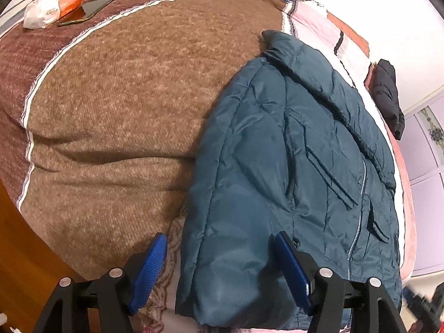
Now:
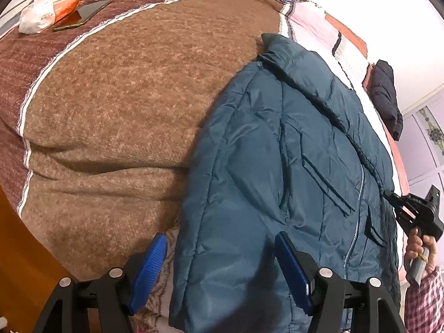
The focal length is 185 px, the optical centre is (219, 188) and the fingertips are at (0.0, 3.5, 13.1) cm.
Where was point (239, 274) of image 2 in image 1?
[248, 258]
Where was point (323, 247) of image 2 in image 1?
[328, 238]
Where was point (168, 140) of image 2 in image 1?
[175, 129]
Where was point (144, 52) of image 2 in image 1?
[150, 46]
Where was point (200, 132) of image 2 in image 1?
[206, 122]
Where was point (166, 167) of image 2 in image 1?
[171, 157]
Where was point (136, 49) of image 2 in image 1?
[142, 44]
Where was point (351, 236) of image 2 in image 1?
[355, 230]
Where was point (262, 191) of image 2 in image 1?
[269, 179]
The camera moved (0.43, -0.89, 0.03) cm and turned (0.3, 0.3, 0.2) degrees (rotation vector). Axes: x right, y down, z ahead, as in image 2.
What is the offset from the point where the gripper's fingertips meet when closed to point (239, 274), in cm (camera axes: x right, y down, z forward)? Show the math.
Same point in image 1: (248, 258)
Lens distortion: too large to triangulate
Depth ≈ 9.3 cm
Right of the camera ≈ 1.1 cm
Down from the camera ≈ 4.7 cm
Offset = (right, down, depth) − fingertips = (1.1, 4.7, 9.3) − (0.0, 3.5, 13.1) = (1.1, 1.2, -3.8) cm
Between the fingers? maybe
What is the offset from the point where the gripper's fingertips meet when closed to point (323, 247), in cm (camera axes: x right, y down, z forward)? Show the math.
Same point in image 1: (328, 238)
Lens distortion: too large to triangulate
Depth ≈ 17.4 cm
Right of the camera ≈ 11.6 cm
Down from the camera ≈ 6.5 cm
Offset = (right, down, depth) − fingertips = (11.6, 6.5, 17.4) − (0.0, 3.5, 13.1) = (11.6, 3.0, 4.3) cm
Between the fingers? no
